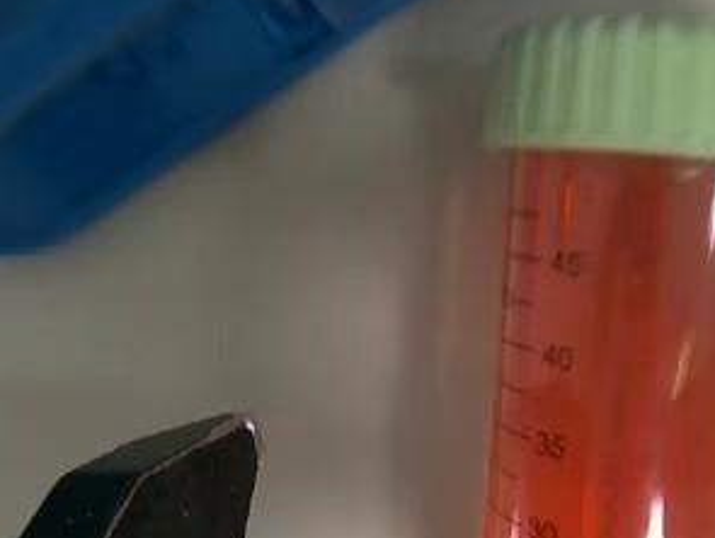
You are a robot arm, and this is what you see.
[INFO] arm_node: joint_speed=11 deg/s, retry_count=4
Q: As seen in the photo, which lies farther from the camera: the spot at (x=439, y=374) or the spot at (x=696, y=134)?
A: Farther: the spot at (x=439, y=374)
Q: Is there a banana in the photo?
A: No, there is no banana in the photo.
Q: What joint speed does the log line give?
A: The log line gives a joint speed of 11 deg/s.
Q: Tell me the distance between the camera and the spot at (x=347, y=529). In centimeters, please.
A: Roughly 11.6 centimeters from the viewpoint.
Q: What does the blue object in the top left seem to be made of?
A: Plastic
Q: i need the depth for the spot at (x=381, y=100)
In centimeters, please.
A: 11.3 centimeters.
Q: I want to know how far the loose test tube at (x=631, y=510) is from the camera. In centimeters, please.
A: Looks like 8.8 centimeters.
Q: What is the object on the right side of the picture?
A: A capped tube of red liquid
